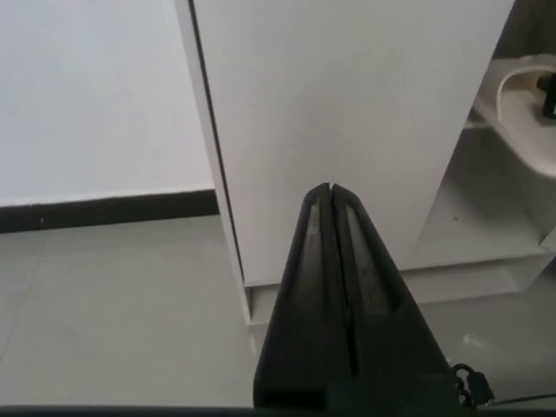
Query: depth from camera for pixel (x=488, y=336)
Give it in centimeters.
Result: 55.0 cm
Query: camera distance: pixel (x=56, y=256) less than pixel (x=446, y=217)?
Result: No
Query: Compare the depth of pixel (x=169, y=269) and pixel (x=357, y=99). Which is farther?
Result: Pixel (x=169, y=269)
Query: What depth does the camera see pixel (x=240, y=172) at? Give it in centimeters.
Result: 33.3 cm
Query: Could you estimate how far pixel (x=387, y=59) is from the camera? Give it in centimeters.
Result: 27.1 cm
